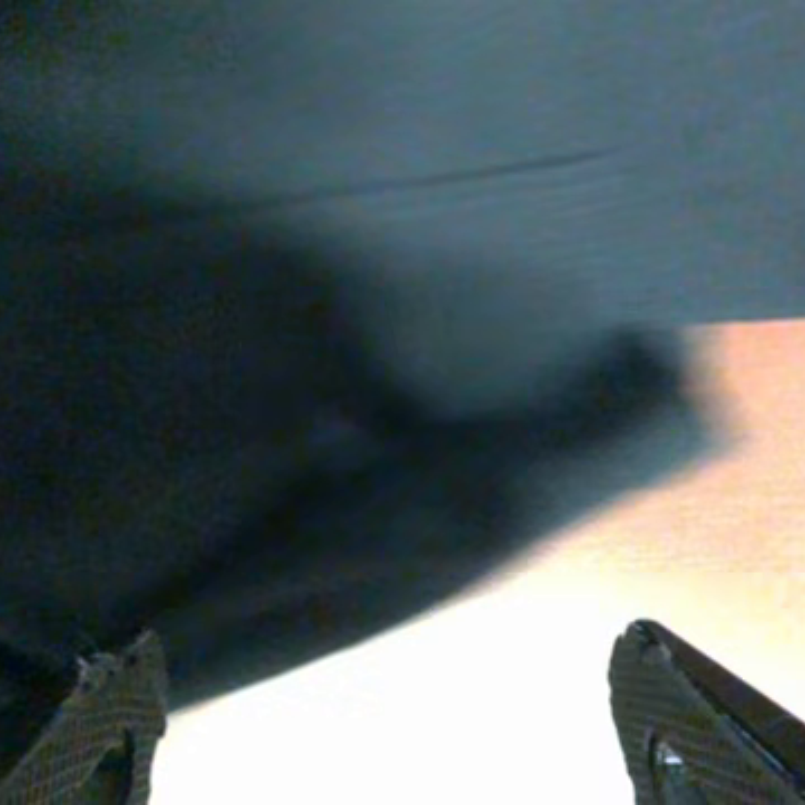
How far to the side of the end effector does the black garment at 193,291 lie? Use a full sentence.
The side-to-side move that centers the gripper on the black garment at 193,291 is 38 mm to the left.
Can you tell how far the black garment at 193,291 is from the camera? Use a full sentence.
Along the camera's viewing axis, the black garment at 193,291 is 144 mm out.
